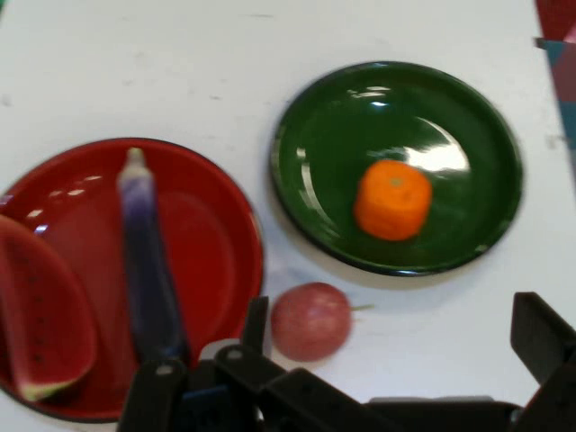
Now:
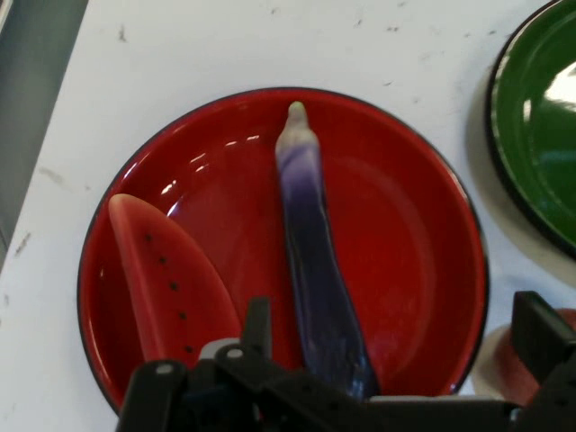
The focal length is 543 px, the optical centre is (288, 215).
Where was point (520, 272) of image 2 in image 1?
[295, 264]
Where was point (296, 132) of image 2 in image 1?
[134, 170]
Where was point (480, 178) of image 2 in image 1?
[272, 202]
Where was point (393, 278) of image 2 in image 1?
[207, 273]
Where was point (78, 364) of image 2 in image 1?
out of view
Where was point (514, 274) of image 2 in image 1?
[290, 266]
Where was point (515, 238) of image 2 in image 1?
[293, 241]
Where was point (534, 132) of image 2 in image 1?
[308, 170]
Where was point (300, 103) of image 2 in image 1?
[138, 149]
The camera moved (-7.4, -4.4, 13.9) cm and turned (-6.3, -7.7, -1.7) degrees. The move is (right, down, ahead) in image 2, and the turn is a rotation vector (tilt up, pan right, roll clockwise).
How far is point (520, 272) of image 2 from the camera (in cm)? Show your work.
Match in image 1: (295, 264)
Lens distortion: small
Corrected for the turn = (295, 264) rotated by (6.3, 7.7, 1.7) degrees = (368, 206)
Disparity in x = 368 - 520 = -152 px
Pixels from centre = 368 - 288 = 80 px
Depth = (focal length * move right - pixels from centre * move ahead) / disparity = (543 * (-7.4) - 80 * 13.9) / (-152) = (-4018.2 - 1112) / (-152) = -5130.2 / (-152) = 33.8 cm
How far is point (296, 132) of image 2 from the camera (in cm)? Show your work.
Match in image 1: (134, 170)
Lens distortion: small
Corrected for the turn = (134, 170) rotated by (6.3, 7.7, 1.7) degrees = (211, 108)
Disparity in x = 211 - 296 = -85 px
Pixels from centre = 211 - 288 = -77 px
Depth = (focal length * move right - pixels from centre * move ahead) / disparity = (543 * (-7.4) - (-77) * 13.9) / (-85) = (-4018.2 - (-1070.3)) / (-85) = -2947.9 / (-85) = 34.7 cm
